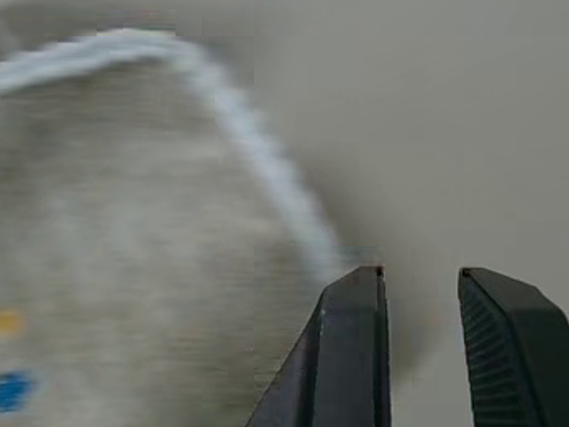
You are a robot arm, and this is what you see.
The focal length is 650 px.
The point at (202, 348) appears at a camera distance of 16 cm.
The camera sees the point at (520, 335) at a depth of 7 cm.
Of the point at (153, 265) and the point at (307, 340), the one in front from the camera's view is the point at (307, 340).
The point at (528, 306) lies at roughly 8 cm from the camera.
